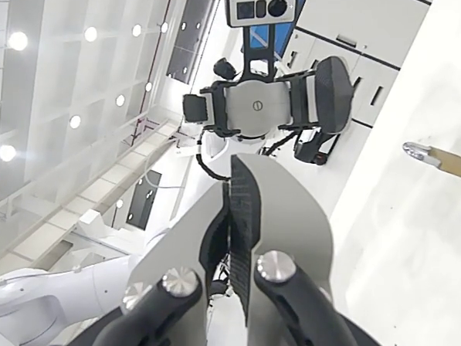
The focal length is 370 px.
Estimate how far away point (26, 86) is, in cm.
405.7
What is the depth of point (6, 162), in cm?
431.5
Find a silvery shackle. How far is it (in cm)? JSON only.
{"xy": [418, 151], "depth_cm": 35.7}
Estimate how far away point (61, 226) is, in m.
5.572
